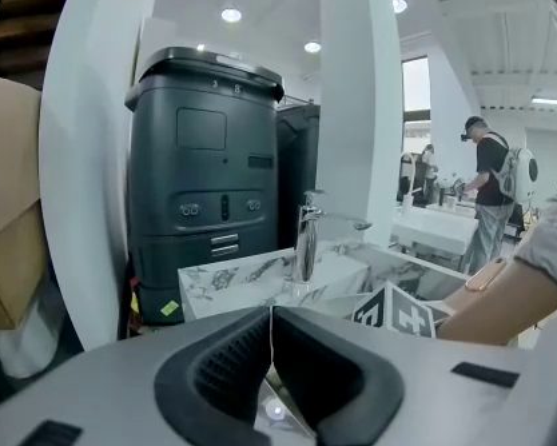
> Please determine how far apart point 197,289 and the black bin at 206,179 are. Measure in centimetres. Digits only.
42.3
> Quick one: depth of the black bin at 206,179 in centimetres? Digits only.
60.9
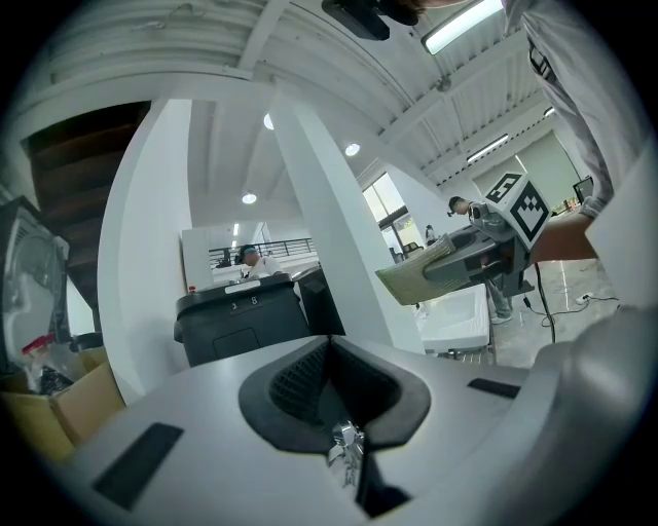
> Please determine how far apart the white pillar at 330,226 and the dark bin at 242,318 are. Measure in centimetres. Digits only.
52.2
> Quick one: depth of point 218,179 in centimetres? Digits only.
280.4
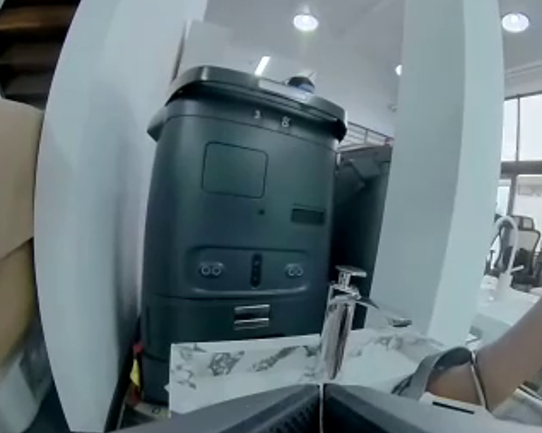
> Please determine how far apart the dark bin at 235,218 and the faucet at 339,315 are. Measure in centimetres. Digits only.
41.5
> Quick one: depth of the faucet at 339,315 in centimetres? Digits only.
32.7
